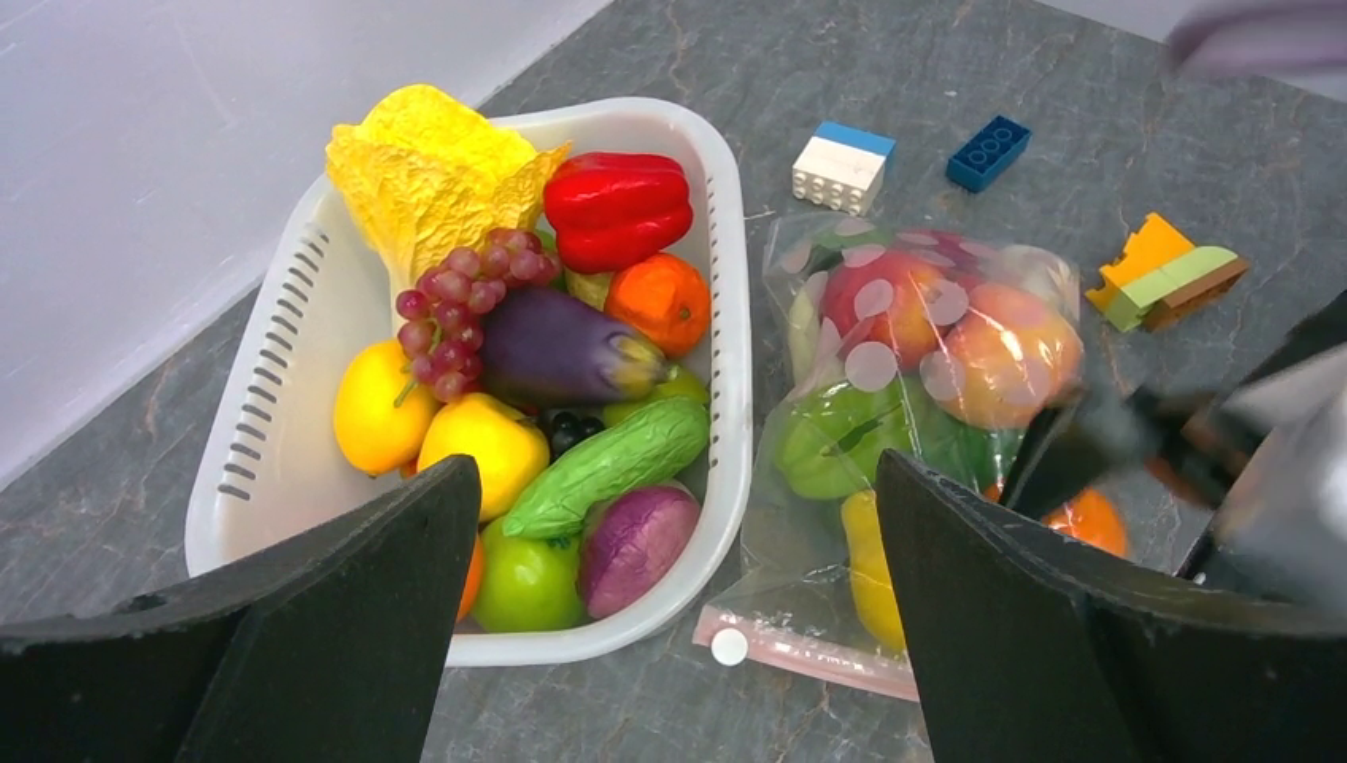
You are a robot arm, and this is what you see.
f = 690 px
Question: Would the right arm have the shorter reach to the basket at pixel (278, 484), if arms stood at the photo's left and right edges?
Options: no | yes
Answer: no

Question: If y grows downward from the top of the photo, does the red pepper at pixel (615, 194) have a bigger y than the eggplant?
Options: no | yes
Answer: no

